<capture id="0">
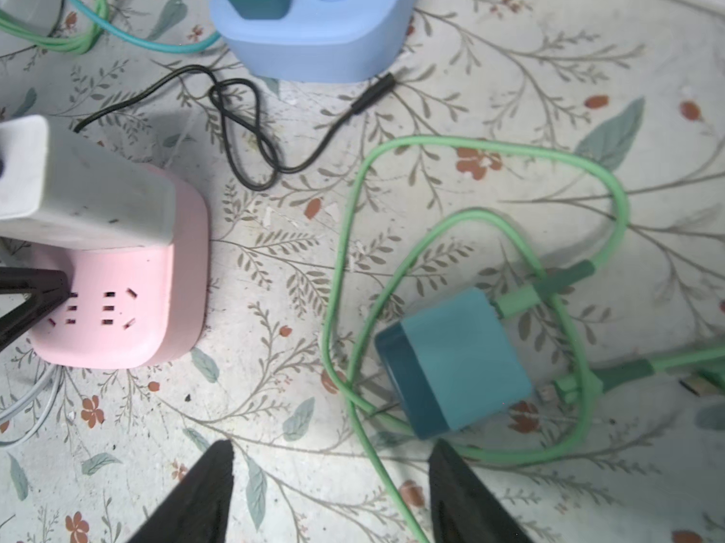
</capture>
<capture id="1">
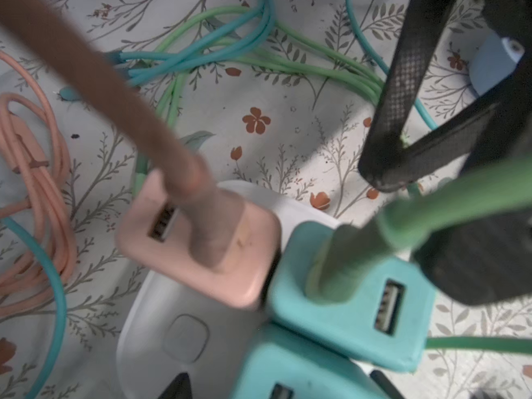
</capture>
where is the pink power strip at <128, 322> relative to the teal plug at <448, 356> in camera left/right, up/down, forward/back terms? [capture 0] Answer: 141 mm left, 6 mm up, 39 mm forward.
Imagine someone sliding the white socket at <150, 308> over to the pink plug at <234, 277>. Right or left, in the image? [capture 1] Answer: Right.
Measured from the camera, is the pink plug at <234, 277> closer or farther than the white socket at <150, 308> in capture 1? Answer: Closer.
